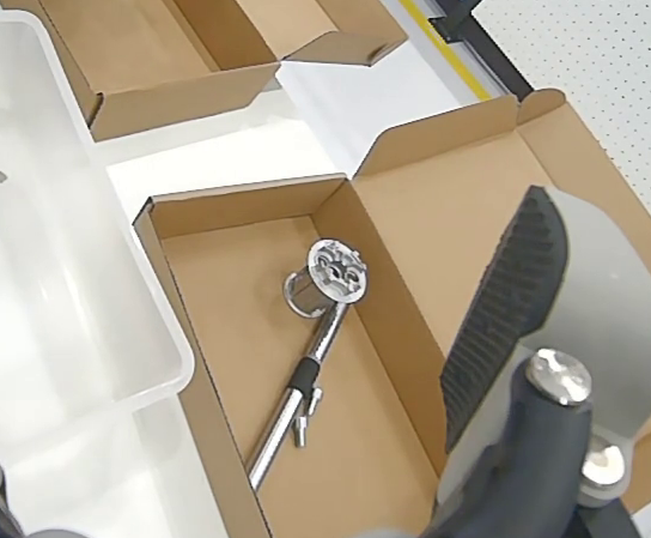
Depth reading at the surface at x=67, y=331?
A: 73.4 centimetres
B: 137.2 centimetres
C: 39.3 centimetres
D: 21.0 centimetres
C
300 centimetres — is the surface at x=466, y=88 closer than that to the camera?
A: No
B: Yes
B
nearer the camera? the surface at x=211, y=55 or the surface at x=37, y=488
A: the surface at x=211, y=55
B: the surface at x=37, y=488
B
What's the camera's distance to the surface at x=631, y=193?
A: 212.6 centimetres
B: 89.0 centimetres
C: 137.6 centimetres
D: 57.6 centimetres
D
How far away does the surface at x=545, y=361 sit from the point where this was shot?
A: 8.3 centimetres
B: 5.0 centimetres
A
